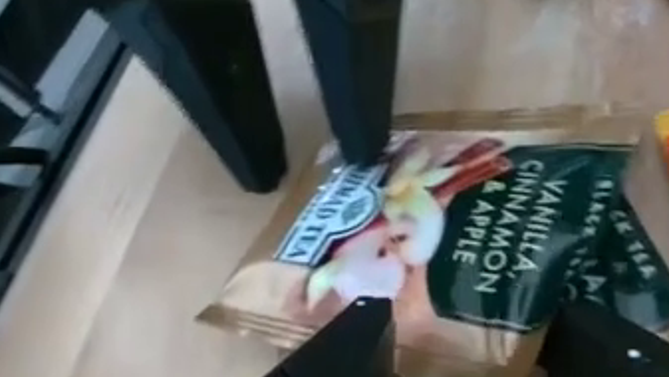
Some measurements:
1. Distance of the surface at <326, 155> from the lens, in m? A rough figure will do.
Its depth is about 0.16m.
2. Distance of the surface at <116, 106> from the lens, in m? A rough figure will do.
Its depth is about 0.22m.
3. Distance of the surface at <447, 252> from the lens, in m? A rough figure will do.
Its depth is about 0.11m.
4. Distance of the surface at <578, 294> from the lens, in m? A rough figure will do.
Its depth is about 0.10m.
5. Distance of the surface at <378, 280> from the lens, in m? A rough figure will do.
Its depth is about 0.12m.
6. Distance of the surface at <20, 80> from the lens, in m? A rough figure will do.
Its depth is about 2.02m.
